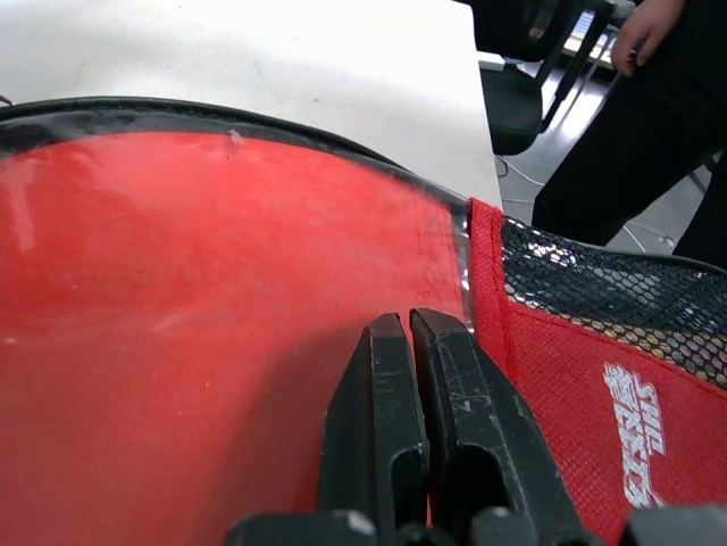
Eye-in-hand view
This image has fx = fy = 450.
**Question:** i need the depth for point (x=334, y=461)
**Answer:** The depth is 6.2 cm.

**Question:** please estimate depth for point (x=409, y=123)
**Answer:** 25.1 cm or so.

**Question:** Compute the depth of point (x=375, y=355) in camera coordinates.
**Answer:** Maybe 7.5 cm.

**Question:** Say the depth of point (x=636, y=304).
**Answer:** Roughly 13.6 cm from the viewpoint.

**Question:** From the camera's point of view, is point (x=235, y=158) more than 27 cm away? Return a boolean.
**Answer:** false

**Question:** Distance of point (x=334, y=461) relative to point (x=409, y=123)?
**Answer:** They're about 22.2 cm apart.

